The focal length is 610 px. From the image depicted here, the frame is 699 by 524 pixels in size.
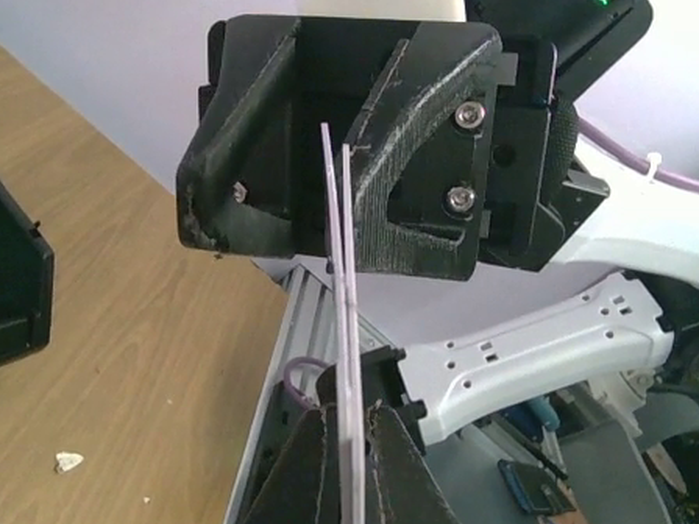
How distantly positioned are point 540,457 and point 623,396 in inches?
21.43

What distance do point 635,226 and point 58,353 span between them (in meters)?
0.390

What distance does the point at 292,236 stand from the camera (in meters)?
0.165

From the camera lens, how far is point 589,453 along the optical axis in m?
1.026

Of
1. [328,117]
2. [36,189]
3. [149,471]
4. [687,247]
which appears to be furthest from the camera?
[36,189]

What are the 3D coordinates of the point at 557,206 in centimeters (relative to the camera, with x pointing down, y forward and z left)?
(-2.6, 28.9, -9.8)

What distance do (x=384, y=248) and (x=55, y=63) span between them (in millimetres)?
657

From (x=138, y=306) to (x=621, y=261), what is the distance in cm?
38.3

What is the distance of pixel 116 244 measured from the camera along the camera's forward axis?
0.554 m

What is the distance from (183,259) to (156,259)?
0.036 metres

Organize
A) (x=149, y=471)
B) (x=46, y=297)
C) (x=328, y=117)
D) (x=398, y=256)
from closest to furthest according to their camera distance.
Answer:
1. (x=398, y=256)
2. (x=328, y=117)
3. (x=46, y=297)
4. (x=149, y=471)

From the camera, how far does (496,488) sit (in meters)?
0.814

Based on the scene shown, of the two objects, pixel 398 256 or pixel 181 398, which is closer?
pixel 398 256

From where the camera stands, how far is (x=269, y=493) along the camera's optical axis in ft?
0.219

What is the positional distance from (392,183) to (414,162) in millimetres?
42

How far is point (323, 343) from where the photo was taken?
2.328ft

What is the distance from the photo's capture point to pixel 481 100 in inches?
5.76

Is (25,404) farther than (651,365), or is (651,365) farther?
(651,365)

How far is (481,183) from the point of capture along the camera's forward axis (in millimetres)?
154

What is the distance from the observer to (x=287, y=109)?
0.157m

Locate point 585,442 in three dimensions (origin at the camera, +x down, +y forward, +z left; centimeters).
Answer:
(30.2, 104.5, -39.7)

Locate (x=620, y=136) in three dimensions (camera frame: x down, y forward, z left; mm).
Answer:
(-136, 652, -292)

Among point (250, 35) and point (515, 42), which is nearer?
point (250, 35)
